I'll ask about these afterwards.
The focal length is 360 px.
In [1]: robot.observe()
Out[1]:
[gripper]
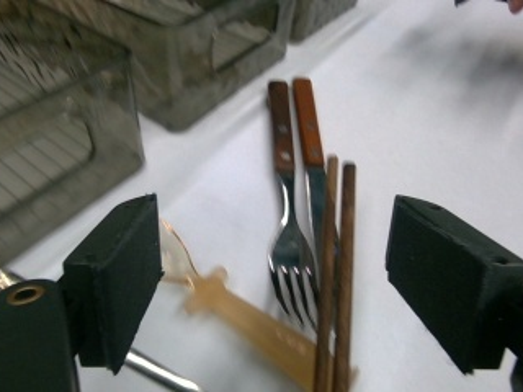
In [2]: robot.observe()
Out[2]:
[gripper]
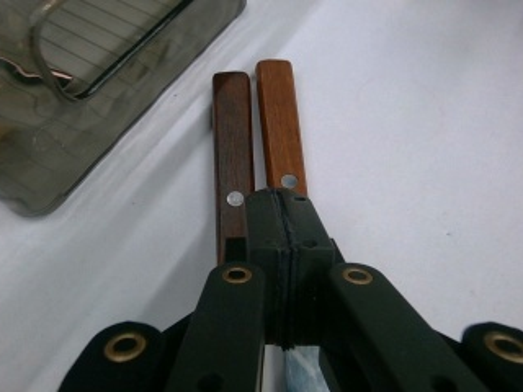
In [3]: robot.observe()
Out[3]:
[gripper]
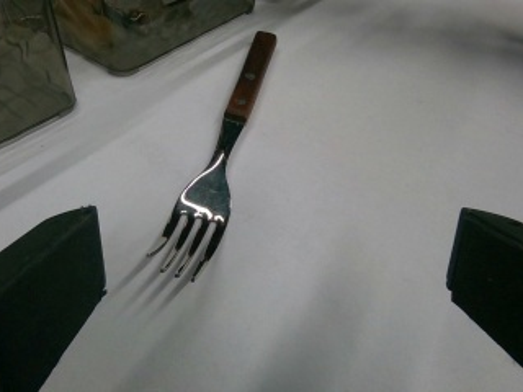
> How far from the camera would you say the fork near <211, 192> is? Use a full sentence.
The depth of the fork near <211, 192> is 6.5 in.
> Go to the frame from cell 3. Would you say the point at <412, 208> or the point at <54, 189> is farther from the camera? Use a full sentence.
Between the point at <412, 208> and the point at <54, 189>, the one lying at greater depth is the point at <412, 208>.
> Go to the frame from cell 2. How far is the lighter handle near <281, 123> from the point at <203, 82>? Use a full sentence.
The lighter handle near <281, 123> and the point at <203, 82> sit about 1.8 in from each other.
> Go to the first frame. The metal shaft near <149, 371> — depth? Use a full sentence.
Measured from the camera, the metal shaft near <149, 371> is 5.9 in away.
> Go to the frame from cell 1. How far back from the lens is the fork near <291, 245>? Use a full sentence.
The range from the camera to the fork near <291, 245> is 7.7 in.
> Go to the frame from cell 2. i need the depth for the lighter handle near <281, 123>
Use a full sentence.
From the lens, the lighter handle near <281, 123> is about 5.6 in away.
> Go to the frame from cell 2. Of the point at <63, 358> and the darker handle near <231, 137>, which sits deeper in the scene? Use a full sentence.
Measured from the camera, the farther of the point at <63, 358> and the darker handle near <231, 137> is the darker handle near <231, 137>.
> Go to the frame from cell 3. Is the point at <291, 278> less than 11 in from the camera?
yes
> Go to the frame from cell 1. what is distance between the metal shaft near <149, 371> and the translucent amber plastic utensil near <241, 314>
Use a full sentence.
The estimated distance from the translucent amber plastic utensil near <241, 314> to the metal shaft near <149, 371> is 1.8 in.
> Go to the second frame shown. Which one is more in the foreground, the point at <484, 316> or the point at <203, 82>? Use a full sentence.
Of the two, the point at <484, 316> and the point at <203, 82>, the one nearest the camera is the point at <484, 316>.
